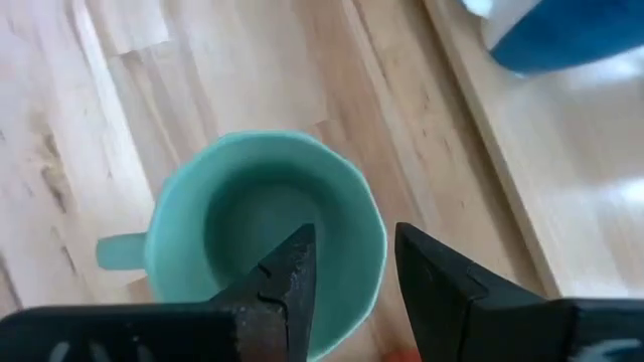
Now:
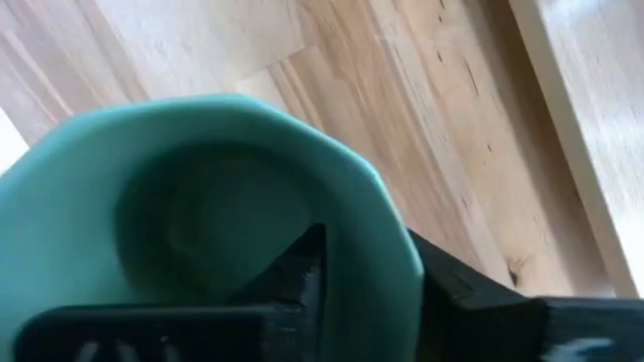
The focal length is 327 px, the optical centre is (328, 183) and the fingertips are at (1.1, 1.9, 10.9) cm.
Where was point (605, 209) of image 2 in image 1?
[541, 252]
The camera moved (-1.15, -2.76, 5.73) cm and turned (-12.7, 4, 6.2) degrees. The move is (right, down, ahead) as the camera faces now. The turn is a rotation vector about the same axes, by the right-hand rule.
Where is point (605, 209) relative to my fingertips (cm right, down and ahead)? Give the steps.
Same point in image 1: (541, 252)
Lens distortion: small
Corrected for the turn = (541, 252) rotated by (12.7, -4, -6.2) degrees = (509, 157)
Shift in x = 509 − 605 = -96 px
Pixels from centre = 509 − 328 = 181 px
Depth = (focal length × move right − pixels from centre × move ahead) ÷ shift = (327 × (-1.15) − 181 × 5.73) ÷ (-96) = (-376.05 − 1037.13) ÷ (-96) = -1413.18 ÷ (-96) = 14.7 cm
Right of the camera ≈ 12.6 cm
Down from the camera ≈ 1.2 cm
From the fingertips = (right, down, depth) − fingertips = (12.6, 1.2, 14.7) − (1.1, 1.9, 10.9) = (11.5, -0.7, 3.8) cm
Between the fingers? no
